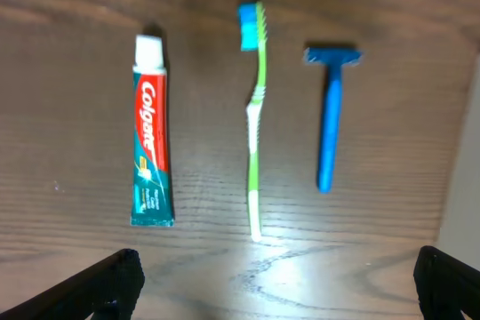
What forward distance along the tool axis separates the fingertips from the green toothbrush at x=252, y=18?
15 cm.
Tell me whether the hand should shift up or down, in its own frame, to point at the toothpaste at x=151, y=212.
Down.
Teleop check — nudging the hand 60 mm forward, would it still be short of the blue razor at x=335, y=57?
Yes.
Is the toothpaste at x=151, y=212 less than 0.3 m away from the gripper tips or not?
Yes.
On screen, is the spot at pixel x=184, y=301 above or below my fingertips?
Below.
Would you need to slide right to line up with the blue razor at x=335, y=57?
Yes.
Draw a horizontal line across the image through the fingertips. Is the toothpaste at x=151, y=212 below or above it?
Above.
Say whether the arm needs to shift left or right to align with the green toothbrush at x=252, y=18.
Left.
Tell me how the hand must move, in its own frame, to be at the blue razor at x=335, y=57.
5 cm to the right, 5 cm up, 15 cm forward.
